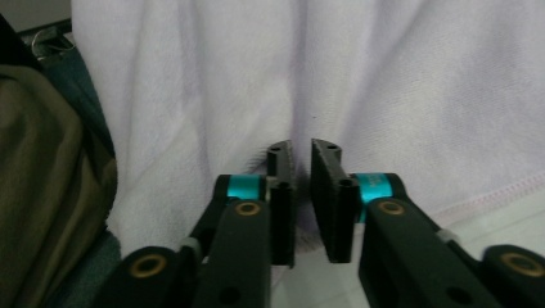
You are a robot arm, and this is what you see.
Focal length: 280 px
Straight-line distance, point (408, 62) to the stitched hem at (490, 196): 8 cm.
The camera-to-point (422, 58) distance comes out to 15 cm.
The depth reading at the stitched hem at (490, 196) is 15 cm.
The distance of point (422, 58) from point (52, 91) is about 33 cm.
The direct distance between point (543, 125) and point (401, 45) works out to 9 cm.
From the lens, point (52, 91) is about 28 cm away.
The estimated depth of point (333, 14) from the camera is 16 cm.
